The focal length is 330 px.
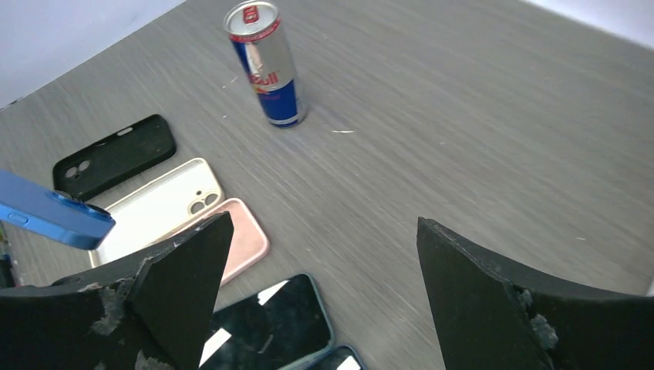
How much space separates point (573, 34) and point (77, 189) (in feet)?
2.124

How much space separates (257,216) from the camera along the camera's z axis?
0.355m

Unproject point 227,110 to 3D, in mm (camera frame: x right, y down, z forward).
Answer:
(-133, -100, 439)

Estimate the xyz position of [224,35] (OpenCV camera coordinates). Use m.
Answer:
(-0.165, -0.239, 0.525)

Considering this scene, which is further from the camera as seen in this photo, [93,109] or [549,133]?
[93,109]

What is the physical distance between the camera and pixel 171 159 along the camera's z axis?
0.412 m

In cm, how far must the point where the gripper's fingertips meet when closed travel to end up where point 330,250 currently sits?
18.2

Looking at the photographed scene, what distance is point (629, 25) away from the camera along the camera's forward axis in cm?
40.3

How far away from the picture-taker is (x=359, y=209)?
343 millimetres

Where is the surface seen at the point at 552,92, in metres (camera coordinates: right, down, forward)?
(0.258, -0.108, 0.380)

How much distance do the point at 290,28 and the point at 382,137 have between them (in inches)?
9.98

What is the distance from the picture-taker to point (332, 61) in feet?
1.505

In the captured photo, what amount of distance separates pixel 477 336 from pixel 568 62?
442 millimetres

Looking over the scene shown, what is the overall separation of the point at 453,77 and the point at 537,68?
9.9 centimetres

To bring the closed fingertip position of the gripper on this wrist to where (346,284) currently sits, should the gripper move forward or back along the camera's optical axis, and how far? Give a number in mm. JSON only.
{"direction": "forward", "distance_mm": 157}

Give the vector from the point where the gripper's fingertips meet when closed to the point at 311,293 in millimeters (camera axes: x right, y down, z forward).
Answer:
(-13, 79, 149)

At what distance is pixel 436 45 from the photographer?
446 mm

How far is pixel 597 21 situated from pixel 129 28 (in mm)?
712

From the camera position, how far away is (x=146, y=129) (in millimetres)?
438

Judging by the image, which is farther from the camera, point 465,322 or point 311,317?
point 311,317

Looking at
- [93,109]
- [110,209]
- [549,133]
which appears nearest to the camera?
[549,133]

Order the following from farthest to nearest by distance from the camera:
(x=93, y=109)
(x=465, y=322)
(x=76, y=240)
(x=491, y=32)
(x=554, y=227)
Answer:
1. (x=93, y=109)
2. (x=491, y=32)
3. (x=554, y=227)
4. (x=76, y=240)
5. (x=465, y=322)

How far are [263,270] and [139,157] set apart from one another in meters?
0.229

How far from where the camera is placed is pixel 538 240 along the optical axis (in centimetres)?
30.2

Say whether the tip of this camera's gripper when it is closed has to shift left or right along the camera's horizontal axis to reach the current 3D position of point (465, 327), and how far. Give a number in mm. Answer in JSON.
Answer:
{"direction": "right", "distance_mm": 43}

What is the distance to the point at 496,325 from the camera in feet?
0.259

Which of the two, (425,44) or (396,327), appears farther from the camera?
(425,44)
